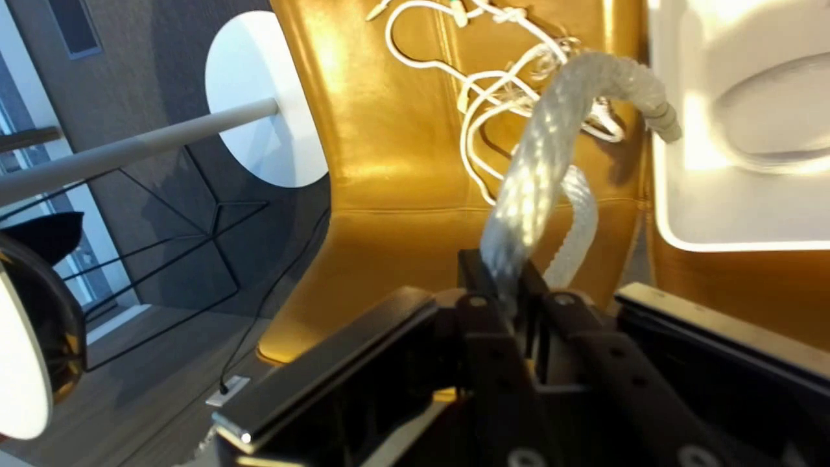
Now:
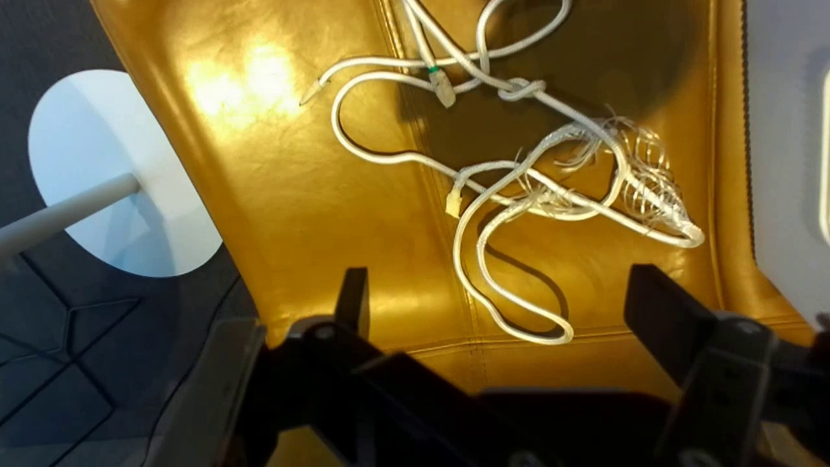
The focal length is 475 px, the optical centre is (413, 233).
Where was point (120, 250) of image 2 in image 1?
[258, 160]
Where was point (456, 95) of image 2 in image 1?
[468, 19]
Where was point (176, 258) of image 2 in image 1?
[297, 172]
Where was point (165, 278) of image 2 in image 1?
[288, 188]
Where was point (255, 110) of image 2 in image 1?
[341, 25]
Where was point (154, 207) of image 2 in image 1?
[287, 128]
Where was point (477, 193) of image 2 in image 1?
[478, 94]
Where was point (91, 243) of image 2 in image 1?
[237, 151]
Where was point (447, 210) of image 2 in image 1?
[458, 106]
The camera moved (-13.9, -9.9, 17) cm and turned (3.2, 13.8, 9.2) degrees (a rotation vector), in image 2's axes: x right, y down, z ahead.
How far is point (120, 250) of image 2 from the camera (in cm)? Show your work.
In image 1: (258, 160)
Lens distortion: small
Corrected for the turn = (258, 160) rotated by (-3.2, -13.8, -9.2) degrees = (110, 218)
Parallax in y = 218 − 250 = -32 px
Pixels from centre = 218 − 233 = -15 px
Depth = (focal length × move down − pixels from centre × move ahead) / parallax = (475 × (-9.9) − (-15) × 17) / (-32) = (-4702.5 − (-255)) / (-32) = -4447.5 / (-32) = 139.0 cm
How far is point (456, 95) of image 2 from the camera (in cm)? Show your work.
In image 1: (468, 19)
Lens distortion: small
Corrected for the turn = (468, 19) rotated by (-3.2, -13.8, -9.2) degrees = (321, 52)
Parallax in x = 321 − 456 = -135 px
Pixels from centre = 321 − 413 = -92 px
Depth = (focal length × move right − pixels from centre × move ahead) / parallax = (475 × (-13.9) − (-92) × 17) / (-135) = (-6602.5 − (-1564)) / (-135) = -5038.5 / (-135) = 37.3 cm
